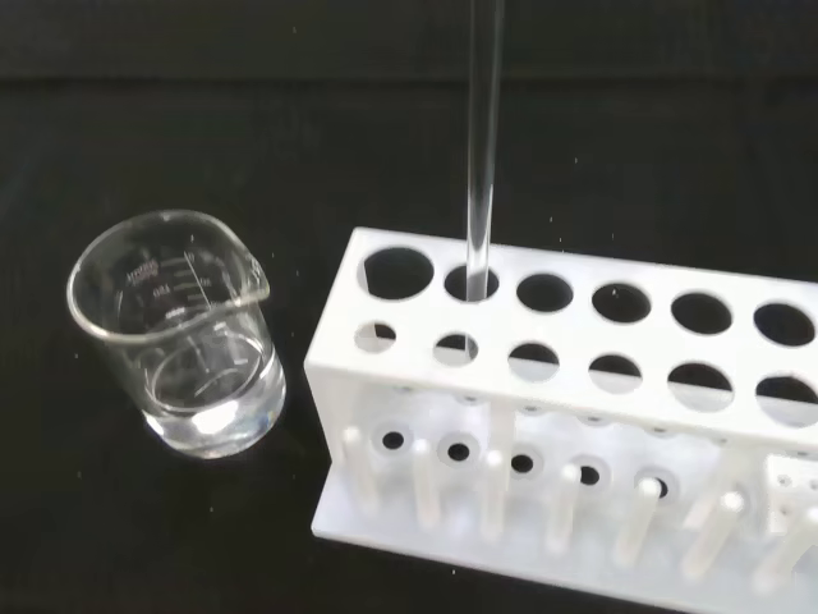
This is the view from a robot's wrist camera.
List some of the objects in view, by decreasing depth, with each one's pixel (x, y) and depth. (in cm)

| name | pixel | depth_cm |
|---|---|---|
| glass beaker | [170, 299] | 35.8 |
| white test tube rack | [625, 430] | 35.0 |

